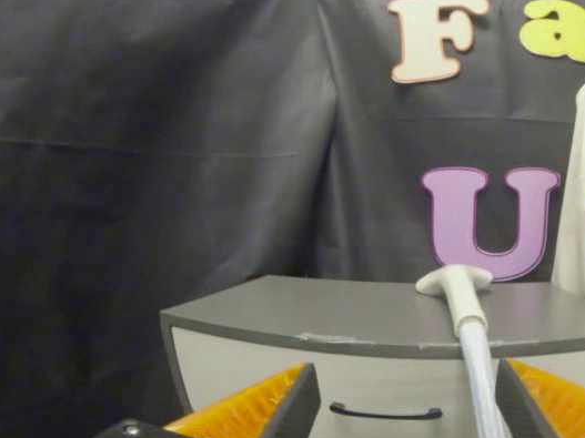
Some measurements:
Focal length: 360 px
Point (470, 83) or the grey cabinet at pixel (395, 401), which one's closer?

The grey cabinet at pixel (395, 401).

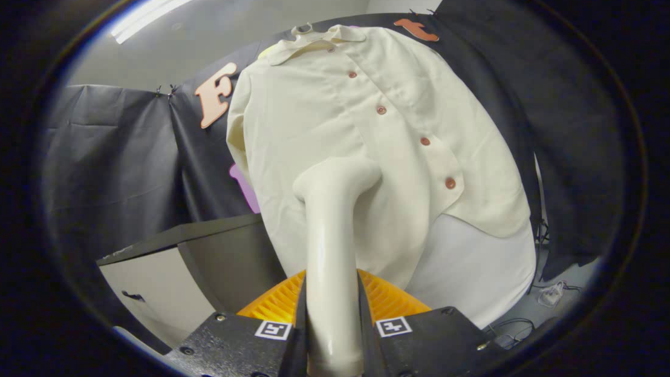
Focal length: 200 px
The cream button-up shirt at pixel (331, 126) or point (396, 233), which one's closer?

Point (396, 233).

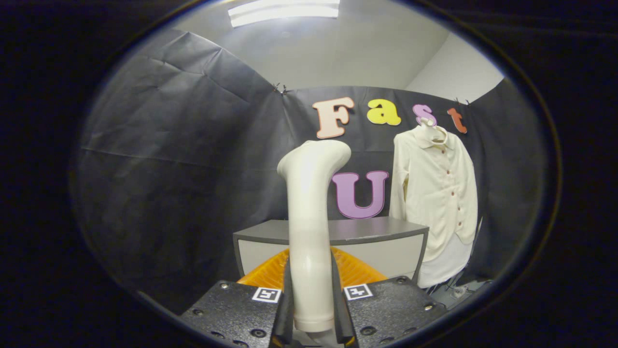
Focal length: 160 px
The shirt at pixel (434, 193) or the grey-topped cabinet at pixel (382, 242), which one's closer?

The grey-topped cabinet.

